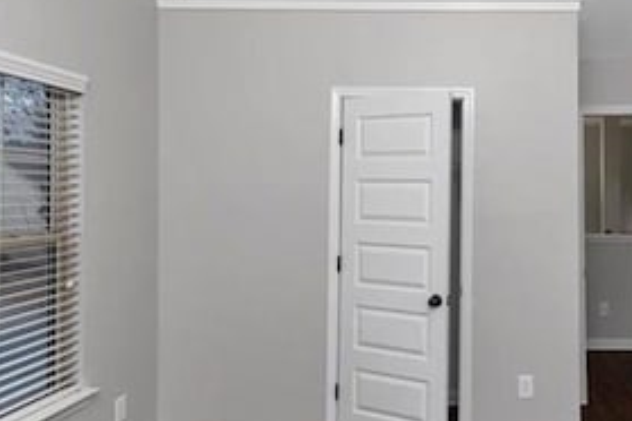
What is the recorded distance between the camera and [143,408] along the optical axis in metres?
4.00

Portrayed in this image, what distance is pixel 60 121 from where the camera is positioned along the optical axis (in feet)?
10.8

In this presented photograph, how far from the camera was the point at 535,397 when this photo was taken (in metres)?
3.67

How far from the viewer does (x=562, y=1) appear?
3.52m

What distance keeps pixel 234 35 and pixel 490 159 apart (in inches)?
64.2

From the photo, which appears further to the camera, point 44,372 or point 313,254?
point 313,254

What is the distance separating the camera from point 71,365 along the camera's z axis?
3413 millimetres

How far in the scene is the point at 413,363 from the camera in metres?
3.60

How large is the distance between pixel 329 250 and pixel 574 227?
1.39 m

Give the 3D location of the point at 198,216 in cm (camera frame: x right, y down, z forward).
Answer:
(-61, 2, 408)

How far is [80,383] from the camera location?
136 inches

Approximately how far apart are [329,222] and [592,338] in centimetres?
323

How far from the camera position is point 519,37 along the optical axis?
142 inches

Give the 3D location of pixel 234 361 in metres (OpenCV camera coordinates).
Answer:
(-0.40, 0.83, 4.07)

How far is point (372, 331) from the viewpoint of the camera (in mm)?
3790

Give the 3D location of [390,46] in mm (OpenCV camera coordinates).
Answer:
(439, -941, 3789)

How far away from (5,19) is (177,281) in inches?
68.5

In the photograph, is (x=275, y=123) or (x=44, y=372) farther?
(x=275, y=123)

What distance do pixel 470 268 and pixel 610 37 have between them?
1.80 meters

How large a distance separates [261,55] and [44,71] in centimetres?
125
